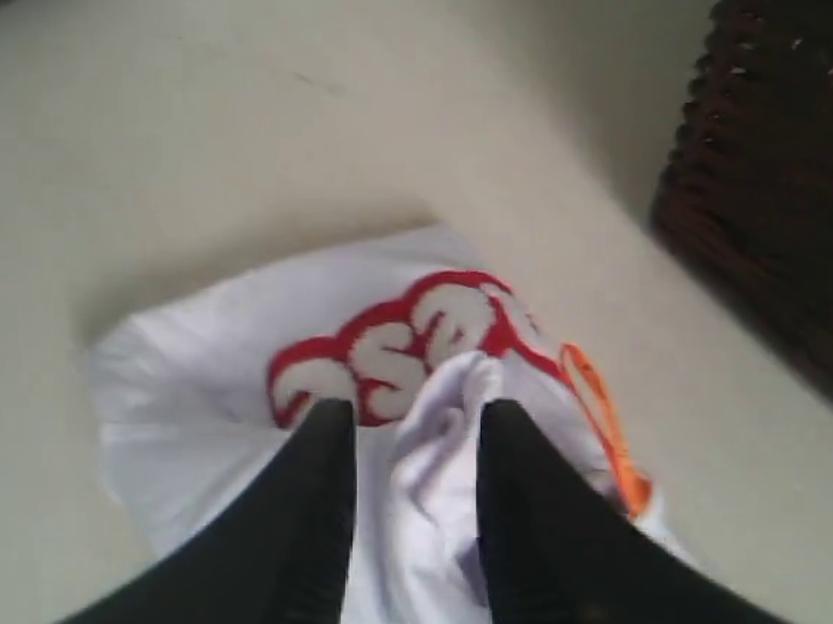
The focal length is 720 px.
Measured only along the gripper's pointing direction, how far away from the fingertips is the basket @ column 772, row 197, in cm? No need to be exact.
about 18 cm
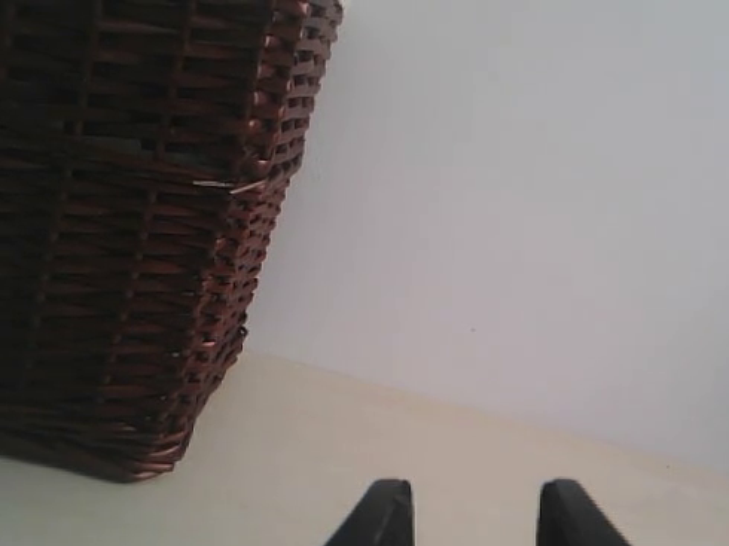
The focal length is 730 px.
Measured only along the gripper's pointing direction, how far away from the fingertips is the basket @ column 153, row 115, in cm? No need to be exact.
about 29 cm
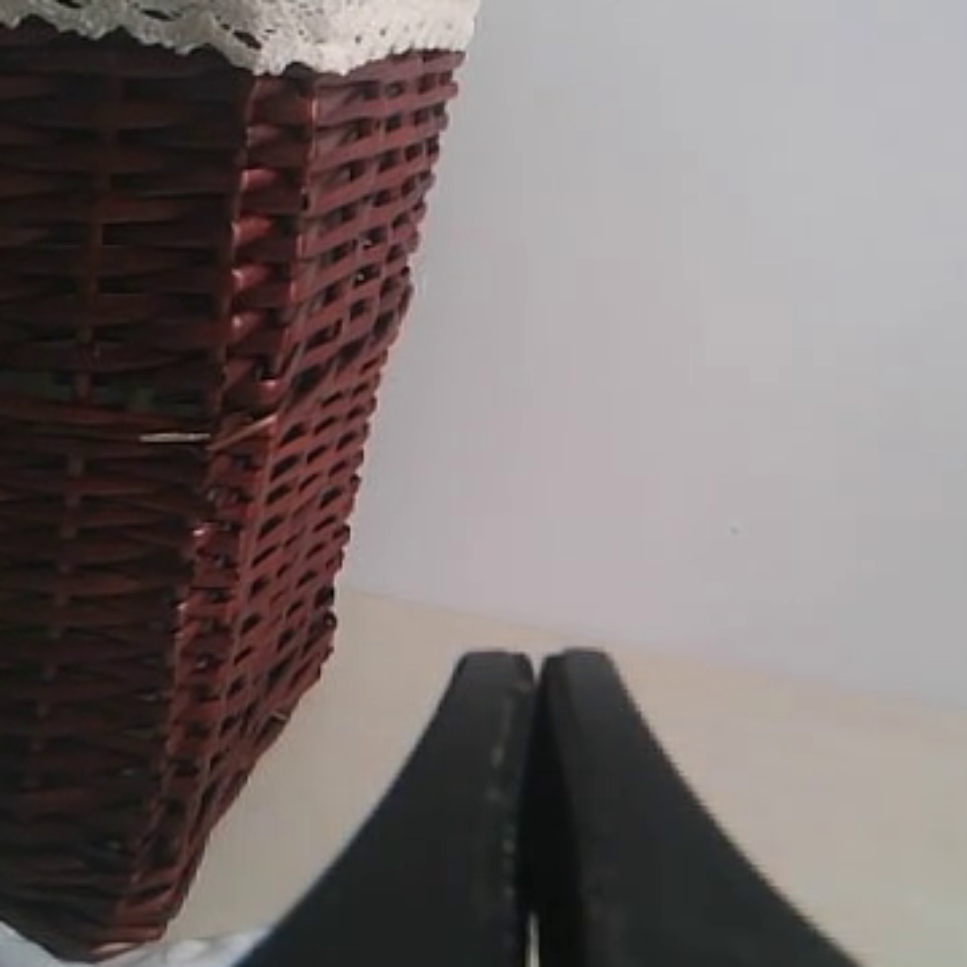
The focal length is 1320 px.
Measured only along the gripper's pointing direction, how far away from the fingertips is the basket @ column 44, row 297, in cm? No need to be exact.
about 26 cm
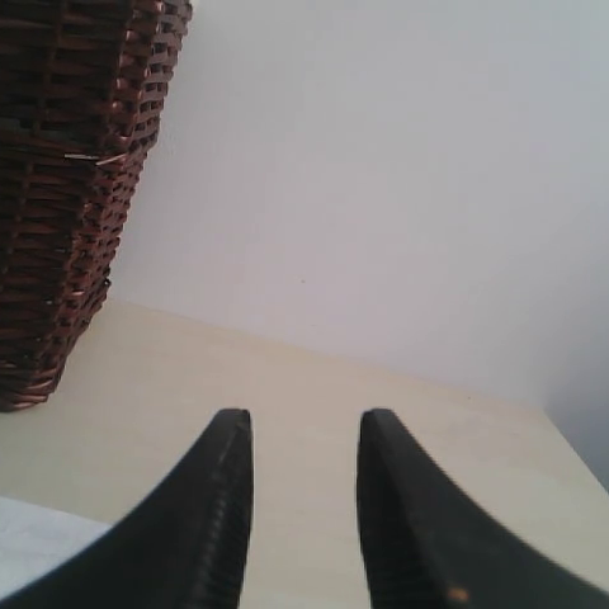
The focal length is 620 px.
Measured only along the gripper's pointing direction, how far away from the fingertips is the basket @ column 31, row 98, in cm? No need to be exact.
about 29 cm
